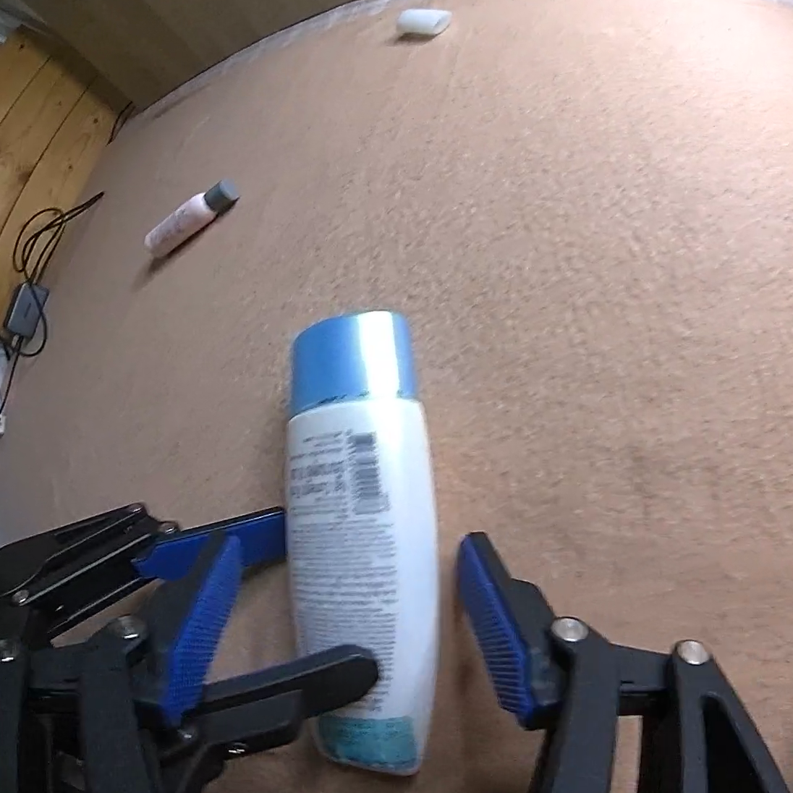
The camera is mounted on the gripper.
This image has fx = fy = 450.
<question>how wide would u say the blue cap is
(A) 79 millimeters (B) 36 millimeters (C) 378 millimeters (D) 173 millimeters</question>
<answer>B</answer>
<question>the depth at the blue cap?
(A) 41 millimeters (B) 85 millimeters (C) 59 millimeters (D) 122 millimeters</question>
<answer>D</answer>
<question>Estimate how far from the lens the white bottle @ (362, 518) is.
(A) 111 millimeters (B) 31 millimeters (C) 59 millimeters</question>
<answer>A</answer>
